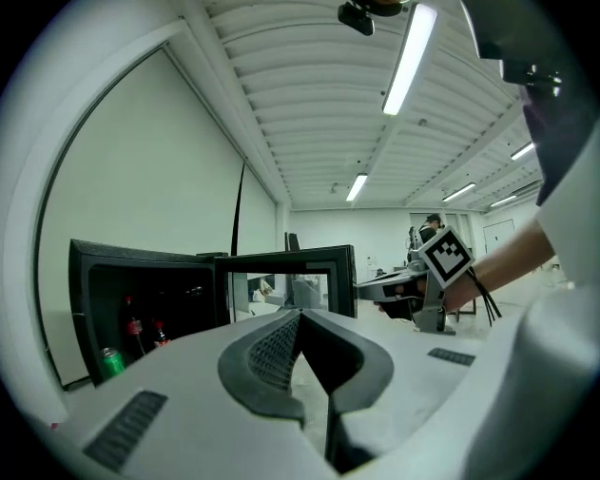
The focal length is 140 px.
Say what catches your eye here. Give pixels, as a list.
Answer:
- can (110, 359)
- fridge (141, 281)

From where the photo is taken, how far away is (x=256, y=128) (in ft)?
5.590

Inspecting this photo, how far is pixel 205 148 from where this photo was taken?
116.7cm

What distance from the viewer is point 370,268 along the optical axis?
402.3 centimetres

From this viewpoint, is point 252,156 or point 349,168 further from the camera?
point 349,168

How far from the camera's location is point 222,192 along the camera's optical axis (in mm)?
1520

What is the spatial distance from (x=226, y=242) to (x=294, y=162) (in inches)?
79.87

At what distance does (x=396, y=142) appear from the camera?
1.923 metres

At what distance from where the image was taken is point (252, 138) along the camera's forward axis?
173.7 centimetres

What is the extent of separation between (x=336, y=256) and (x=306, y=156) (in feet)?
9.086

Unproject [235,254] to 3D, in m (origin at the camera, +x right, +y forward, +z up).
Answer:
(-0.844, 1.779, -0.186)

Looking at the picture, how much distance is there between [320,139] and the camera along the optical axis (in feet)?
6.719

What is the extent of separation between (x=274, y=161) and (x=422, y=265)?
2925mm

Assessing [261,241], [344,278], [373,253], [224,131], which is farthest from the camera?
[373,253]

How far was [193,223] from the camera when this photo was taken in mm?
1096

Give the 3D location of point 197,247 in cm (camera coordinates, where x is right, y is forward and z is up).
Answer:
(-93.1, 114.2, -6.8)

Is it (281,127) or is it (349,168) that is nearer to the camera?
(281,127)

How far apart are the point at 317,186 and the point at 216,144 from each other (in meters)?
2.717
